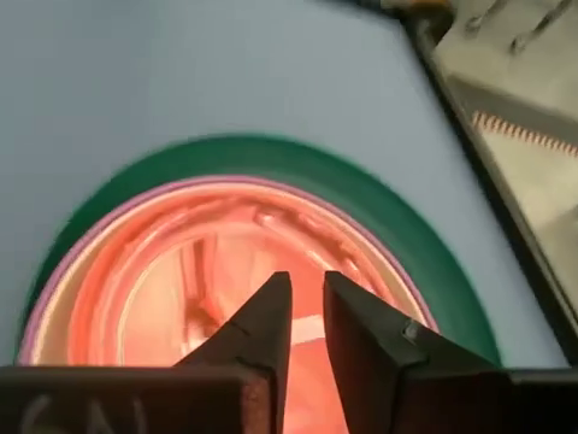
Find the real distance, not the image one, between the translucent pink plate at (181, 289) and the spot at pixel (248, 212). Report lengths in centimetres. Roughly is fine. 6 centimetres
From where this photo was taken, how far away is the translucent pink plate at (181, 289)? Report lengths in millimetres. 179 millimetres
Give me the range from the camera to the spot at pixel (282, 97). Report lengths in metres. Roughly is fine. 0.35 metres
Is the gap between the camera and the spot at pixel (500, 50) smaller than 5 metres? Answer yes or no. yes
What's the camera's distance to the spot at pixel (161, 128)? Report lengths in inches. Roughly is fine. 11 inches
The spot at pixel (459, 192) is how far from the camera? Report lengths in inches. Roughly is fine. 15 inches
